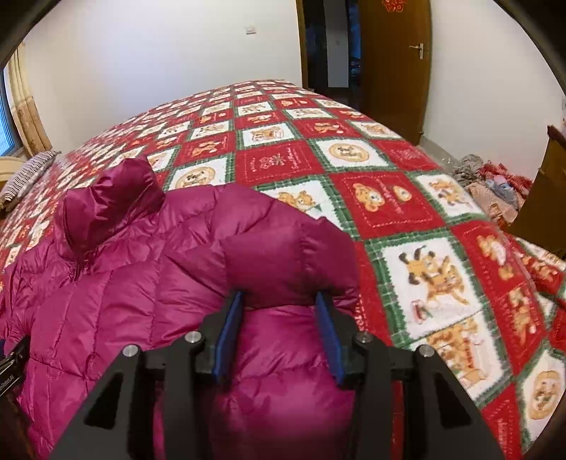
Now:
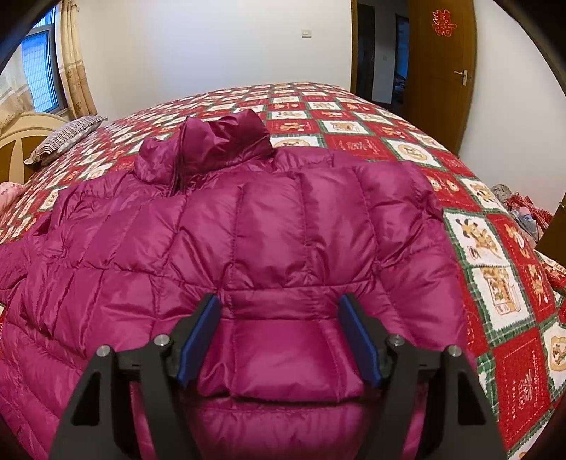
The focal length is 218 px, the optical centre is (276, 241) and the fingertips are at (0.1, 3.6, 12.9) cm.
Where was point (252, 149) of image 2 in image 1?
[137, 206]
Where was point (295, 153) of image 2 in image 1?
[178, 204]
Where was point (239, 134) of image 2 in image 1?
[118, 194]
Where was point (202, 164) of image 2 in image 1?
[89, 240]
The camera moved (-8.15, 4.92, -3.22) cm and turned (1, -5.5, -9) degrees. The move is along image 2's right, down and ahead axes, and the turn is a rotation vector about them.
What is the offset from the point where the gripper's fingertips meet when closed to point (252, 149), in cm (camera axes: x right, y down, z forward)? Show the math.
Same point in image 1: (137, 206)
Lens distortion: too large to triangulate
Estimated depth ≈ 21.3 cm
Right of the camera ≈ -2.5 cm
Down from the camera ≈ -9.6 cm
Offset = (right, down, depth) − fingertips = (-2.5, -9.6, 21.3) − (0.1, 3.6, 12.9) = (-2.6, -13.2, 8.4) cm
Would closing now pinch that exact spot? no
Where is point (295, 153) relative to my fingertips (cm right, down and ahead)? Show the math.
Same point in image 1: (178, 204)
Lens distortion: too large to triangulate
Estimated depth ≈ 21.5 cm
Right of the camera ≈ 1.9 cm
Down from the camera ≈ -9.3 cm
Offset = (right, down, depth) − fingertips = (1.9, -9.3, 21.5) − (0.1, 3.6, 12.9) = (1.8, -12.9, 8.6) cm
Would closing now pinch that exact spot? no
